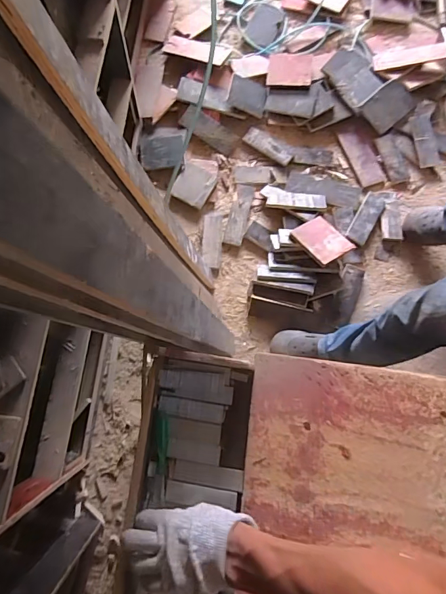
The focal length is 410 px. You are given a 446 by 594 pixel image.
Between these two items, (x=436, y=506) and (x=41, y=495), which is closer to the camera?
(x=436, y=506)

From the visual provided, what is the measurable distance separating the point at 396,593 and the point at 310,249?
105.0 centimetres

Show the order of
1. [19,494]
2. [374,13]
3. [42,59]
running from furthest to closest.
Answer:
[374,13], [19,494], [42,59]

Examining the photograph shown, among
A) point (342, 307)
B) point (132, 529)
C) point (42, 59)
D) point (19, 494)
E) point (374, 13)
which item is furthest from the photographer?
point (374, 13)

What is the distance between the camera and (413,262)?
4.626 feet

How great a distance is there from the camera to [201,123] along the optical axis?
4.668 feet

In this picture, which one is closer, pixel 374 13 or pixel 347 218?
pixel 347 218

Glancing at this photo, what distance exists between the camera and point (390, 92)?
58.10 inches

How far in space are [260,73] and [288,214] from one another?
1.885 feet

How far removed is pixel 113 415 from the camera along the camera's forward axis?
1254 millimetres

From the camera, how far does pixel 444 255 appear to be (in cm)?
141.5

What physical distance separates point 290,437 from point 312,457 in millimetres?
41

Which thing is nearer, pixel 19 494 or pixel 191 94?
pixel 19 494

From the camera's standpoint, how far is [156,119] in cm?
141.3

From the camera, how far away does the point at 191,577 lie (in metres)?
0.517

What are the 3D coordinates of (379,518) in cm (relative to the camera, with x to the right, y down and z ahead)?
(21.8, 30.7, 63.3)

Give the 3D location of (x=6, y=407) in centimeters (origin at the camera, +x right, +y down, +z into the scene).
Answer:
(-36.2, 18.3, 68.5)

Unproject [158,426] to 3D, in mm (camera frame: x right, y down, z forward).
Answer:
(-102, 198, 659)

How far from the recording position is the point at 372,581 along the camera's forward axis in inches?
13.62

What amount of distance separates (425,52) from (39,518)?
6.653 ft

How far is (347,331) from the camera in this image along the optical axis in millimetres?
1157

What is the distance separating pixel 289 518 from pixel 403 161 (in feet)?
4.240

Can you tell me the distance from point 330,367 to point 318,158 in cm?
101.7
